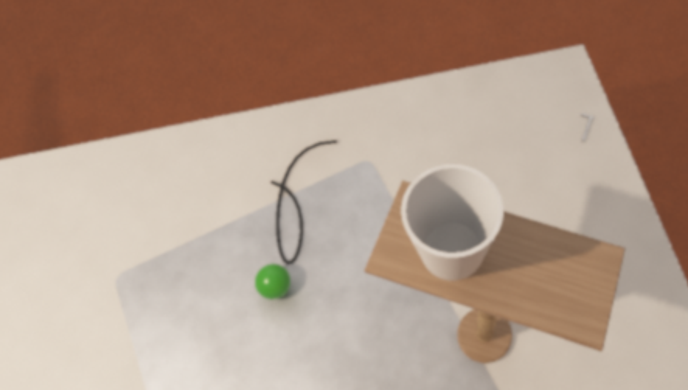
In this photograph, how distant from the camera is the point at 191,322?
2.680 feet

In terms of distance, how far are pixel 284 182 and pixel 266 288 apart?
0.493 ft

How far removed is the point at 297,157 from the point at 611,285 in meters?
0.468

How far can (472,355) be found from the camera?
2.439ft

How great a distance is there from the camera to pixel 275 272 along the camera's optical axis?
2.582 ft

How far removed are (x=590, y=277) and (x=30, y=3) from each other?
2157mm

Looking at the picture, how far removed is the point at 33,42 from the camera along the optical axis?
2154 millimetres

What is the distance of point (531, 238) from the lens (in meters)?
0.553

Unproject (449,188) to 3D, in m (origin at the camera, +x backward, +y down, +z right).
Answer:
(-0.526, -0.004, 0.082)

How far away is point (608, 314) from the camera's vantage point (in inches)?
20.35

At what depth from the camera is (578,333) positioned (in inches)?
20.26

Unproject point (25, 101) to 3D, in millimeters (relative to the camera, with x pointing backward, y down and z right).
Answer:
(-2054, -267, -883)

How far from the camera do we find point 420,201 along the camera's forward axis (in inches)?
20.53

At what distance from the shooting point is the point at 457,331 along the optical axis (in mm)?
759

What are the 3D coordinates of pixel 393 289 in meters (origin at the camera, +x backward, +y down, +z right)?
(-0.798, 0.109, 0.059)

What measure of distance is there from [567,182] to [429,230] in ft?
1.113
